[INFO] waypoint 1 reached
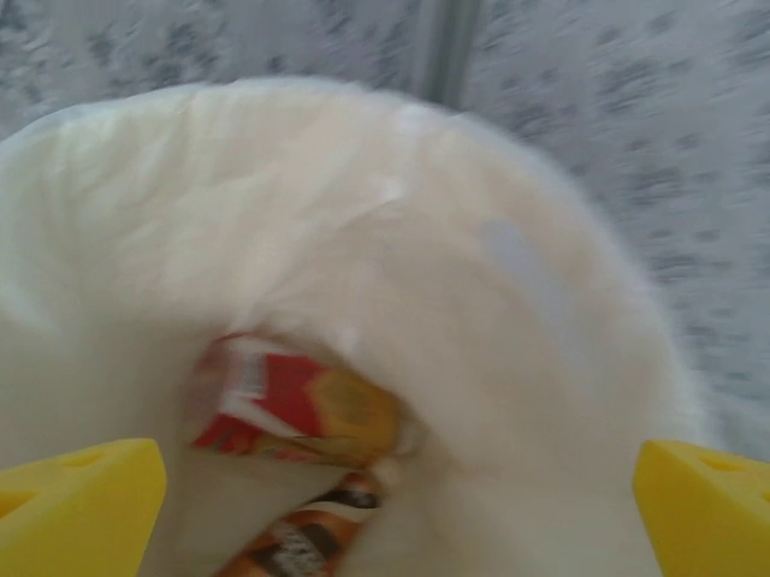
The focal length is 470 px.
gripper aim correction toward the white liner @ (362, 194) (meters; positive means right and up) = (-0.017, 0.015)
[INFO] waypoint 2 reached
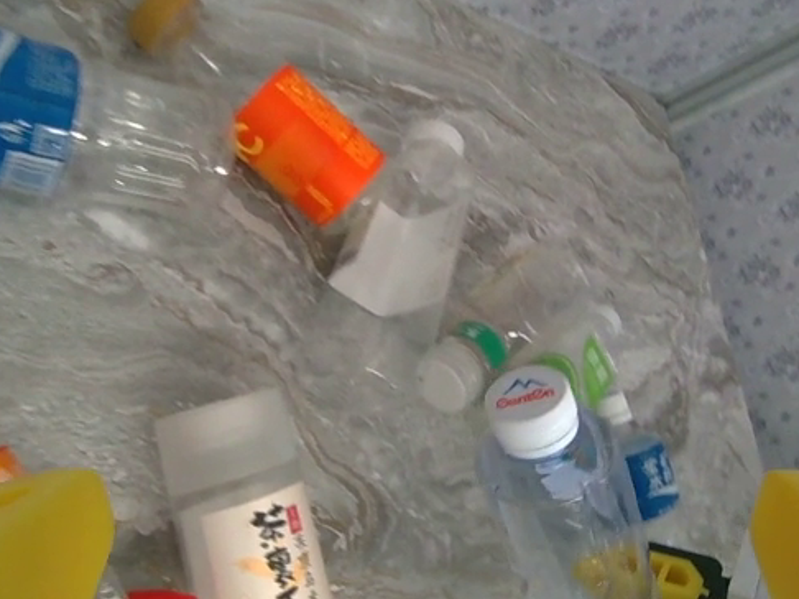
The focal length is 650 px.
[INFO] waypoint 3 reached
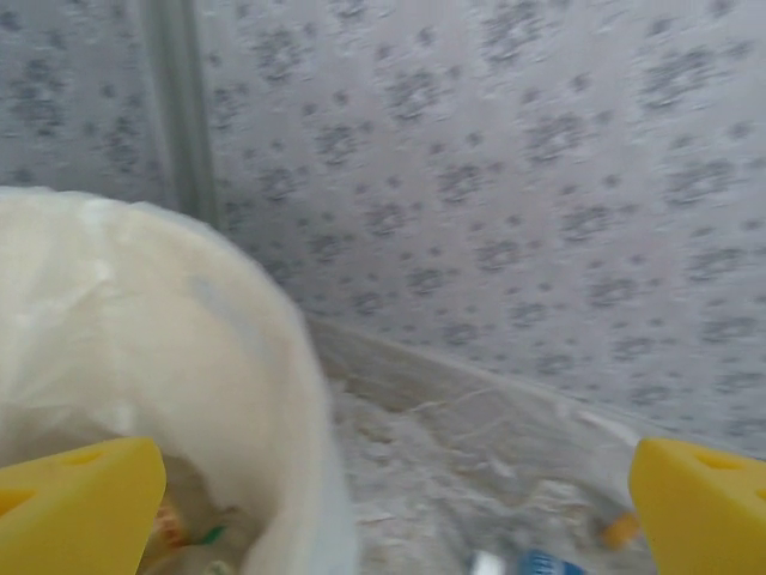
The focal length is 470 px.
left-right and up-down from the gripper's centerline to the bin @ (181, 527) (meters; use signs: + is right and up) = (-0.162, -0.247)
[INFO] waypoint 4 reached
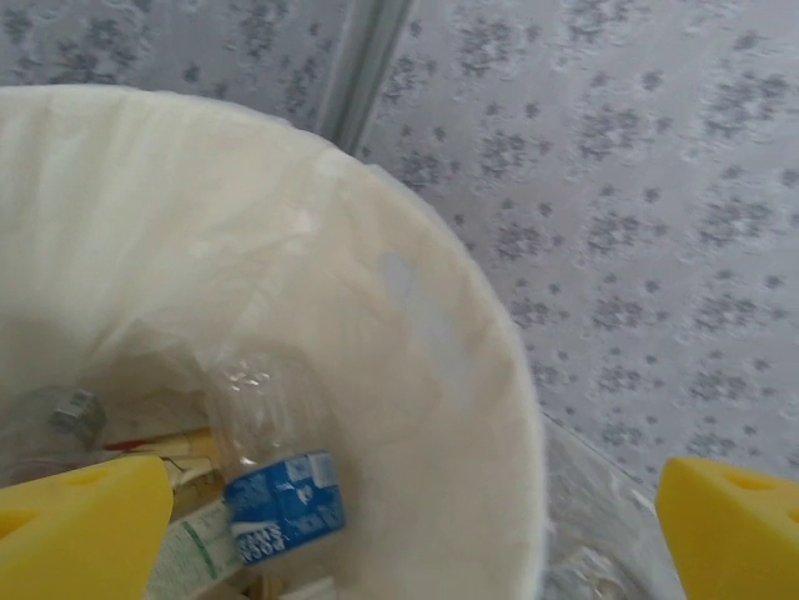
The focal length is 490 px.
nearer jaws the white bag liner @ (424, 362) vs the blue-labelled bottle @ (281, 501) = white bag liner
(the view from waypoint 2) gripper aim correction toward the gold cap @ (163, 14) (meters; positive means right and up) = (-0.137, 0.046)
